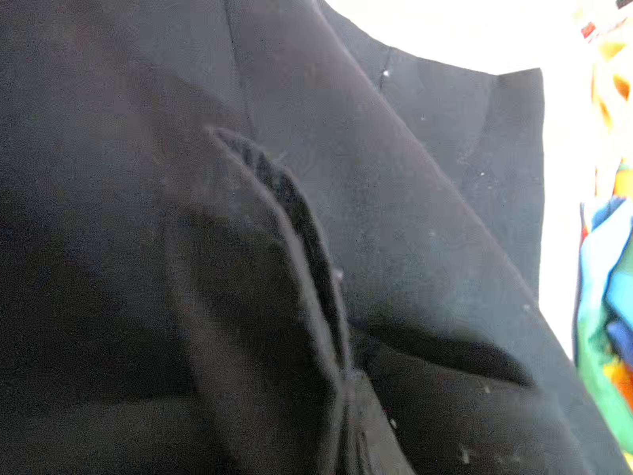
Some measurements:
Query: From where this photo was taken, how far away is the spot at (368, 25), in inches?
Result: 5.2 inches
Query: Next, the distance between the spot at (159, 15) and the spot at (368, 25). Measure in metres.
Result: 0.093 metres
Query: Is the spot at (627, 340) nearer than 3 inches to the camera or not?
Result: No
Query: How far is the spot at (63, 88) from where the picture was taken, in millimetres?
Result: 78 millimetres
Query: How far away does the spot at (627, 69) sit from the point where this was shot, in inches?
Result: 10.8 inches
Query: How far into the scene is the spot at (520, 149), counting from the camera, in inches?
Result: 7.2 inches
